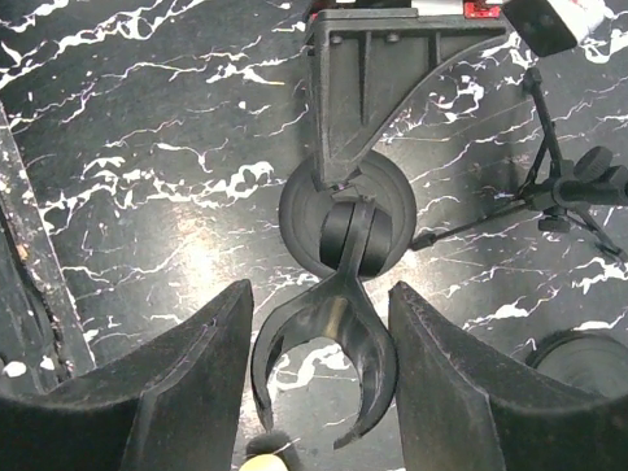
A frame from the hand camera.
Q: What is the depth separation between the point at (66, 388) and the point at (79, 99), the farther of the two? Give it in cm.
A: 35.9 centimeters
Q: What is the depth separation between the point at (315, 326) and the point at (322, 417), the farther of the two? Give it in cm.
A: 29.0 centimeters
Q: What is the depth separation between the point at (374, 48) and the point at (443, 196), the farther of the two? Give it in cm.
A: 17.7 centimeters
